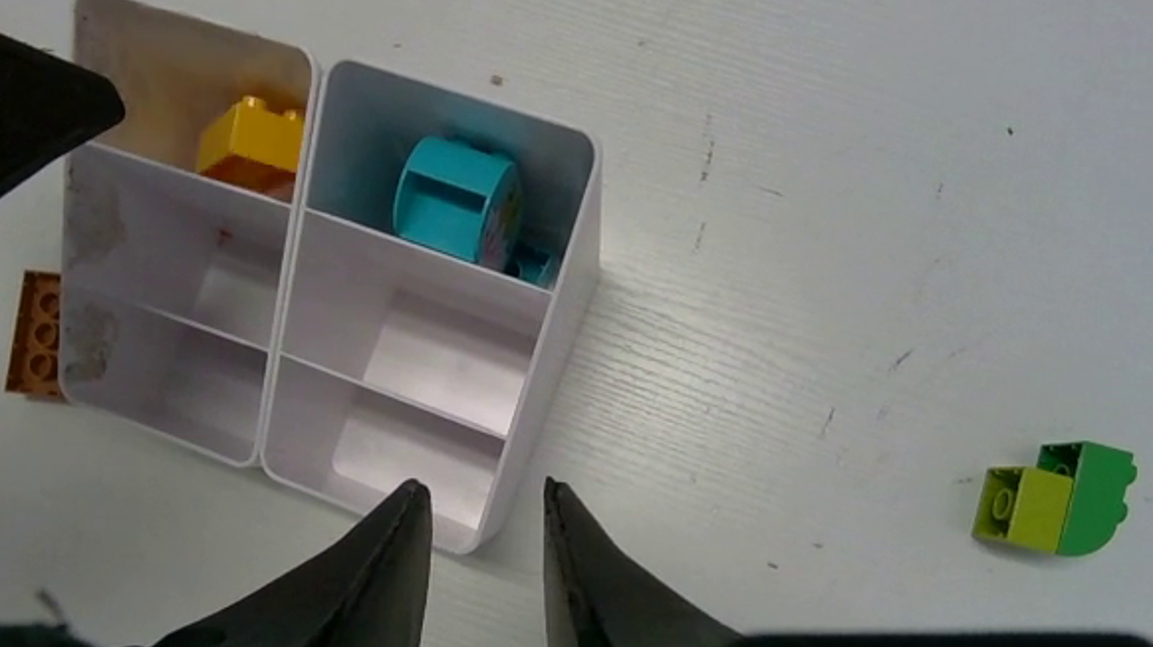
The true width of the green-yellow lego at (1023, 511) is 0.036 m.
